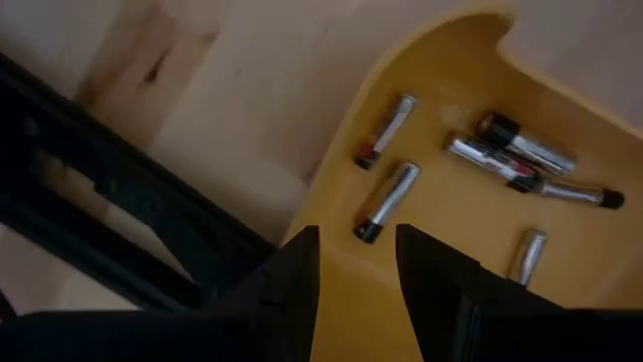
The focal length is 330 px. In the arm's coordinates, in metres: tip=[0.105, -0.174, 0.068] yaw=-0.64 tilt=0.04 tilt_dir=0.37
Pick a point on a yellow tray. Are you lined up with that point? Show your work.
Yellow tray: at (463, 78)
Spot straight below the gripper: (340, 179)
Error right in the image ≈ 0.058 m
Error up in the image ≈ 0.052 m
Image right, in the arm's axes = (cos(yaw), sin(yaw)) = (cos(-0.64), sin(-0.64)) = (0.802, -0.597)
Image up, in the arm's axes = (-sin(yaw), cos(yaw)) = (0.597, 0.802)
Move = error right * image right + error up * image up = 0.058 * (0.802, -0.597) + 0.052 * (0.597, 0.802) = (0.078, 0.007) m
Target = tip + move = (0.105, -0.174) + (0.078, 0.007) = (0.183, -0.167) m
Length of the move = sqrt(0.078^2 + 0.007^2) = 0.078 m
Lined up (within 0.02 m)? 0.078 >= 0.02, so no
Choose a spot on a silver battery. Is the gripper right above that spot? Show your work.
Silver battery: at (532, 242)
Spot straight below the gripper: (340, 179)
Error right in the image ≈ 0.108 m
Error up in the image ≈ -0.037 m
Image right, in the arm's axes = (cos(yaw), sin(yaw)) = (cos(-0.64), sin(-0.64)) = (0.802, -0.597)
Image up, in the arm's axes = (-sin(yaw), cos(yaw)) = (0.597, 0.802)
Move = error right * image right + error up * image up = 0.108 * (0.802, -0.597) + (-0.037) * (0.597, 0.802) = (0.065, -0.094) m
Target = tip + move = (0.105, -0.174) + (0.065, -0.094) = (0.170, -0.268) m
Length of the move = sqrt(0.065^2 + (-0.094)^2) = 0.114 m
Lined up (within 0.02 m)? 0.114 >= 0.02, so no
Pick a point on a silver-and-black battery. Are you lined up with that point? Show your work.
Silver-and-black battery: at (392, 192)
Spot straight below the gripper: (340, 179)
Error right in the image ≈ 0.028 m
Error up in the image ≈ -0.007 m
Image right, in the arm's axes = (cos(yaw), sin(yaw)) = (cos(-0.64), sin(-0.64)) = (0.802, -0.597)
Image up, in the arm's axes = (-sin(yaw), cos(yaw)) = (0.597, 0.802)
Move = error right * image right + error up * image up = 0.028 * (0.802, -0.597) + (-0.007) * (0.597, 0.802) = (0.018, -0.022) m
Target = tip + move = (0.105, -0.174) + (0.018, -0.022) = (0.123, -0.196) m
Length of the move = sqrt(0.018^2 + (-0.022)^2) = 0.028 m
Lined up (within 0.02 m)? 0.028 >= 0.02, so no
